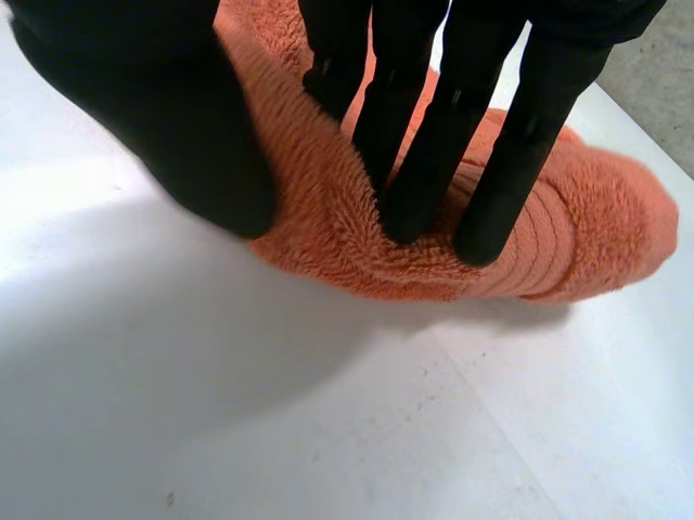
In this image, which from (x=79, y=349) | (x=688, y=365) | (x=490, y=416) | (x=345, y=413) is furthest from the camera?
(x=688, y=365)

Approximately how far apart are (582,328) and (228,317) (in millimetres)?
174

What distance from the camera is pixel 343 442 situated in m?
0.121

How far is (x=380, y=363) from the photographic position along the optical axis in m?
0.142

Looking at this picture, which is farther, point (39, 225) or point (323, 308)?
point (323, 308)

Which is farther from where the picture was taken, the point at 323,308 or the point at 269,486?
the point at 323,308

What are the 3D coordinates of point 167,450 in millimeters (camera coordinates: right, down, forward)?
(-42, 46, 101)

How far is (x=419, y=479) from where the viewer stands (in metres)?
0.126

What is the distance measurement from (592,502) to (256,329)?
136 mm

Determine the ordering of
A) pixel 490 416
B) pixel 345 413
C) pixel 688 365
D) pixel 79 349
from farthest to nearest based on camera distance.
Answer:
pixel 688 365 → pixel 490 416 → pixel 345 413 → pixel 79 349

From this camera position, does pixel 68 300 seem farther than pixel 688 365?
No

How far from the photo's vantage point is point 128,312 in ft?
0.376

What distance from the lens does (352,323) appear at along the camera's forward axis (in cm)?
14.6

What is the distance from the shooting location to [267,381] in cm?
12.1

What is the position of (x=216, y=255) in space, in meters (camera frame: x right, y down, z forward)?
(-0.041, 0.000, 0.137)

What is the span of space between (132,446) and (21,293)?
48 mm

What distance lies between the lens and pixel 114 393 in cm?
10.2

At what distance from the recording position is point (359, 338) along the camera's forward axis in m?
0.144

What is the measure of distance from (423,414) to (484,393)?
3.1cm

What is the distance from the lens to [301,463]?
0.372 feet

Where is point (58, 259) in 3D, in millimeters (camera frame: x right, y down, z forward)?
(-77, 1, 114)

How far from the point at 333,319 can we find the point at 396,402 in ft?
0.110

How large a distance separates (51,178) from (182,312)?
57mm
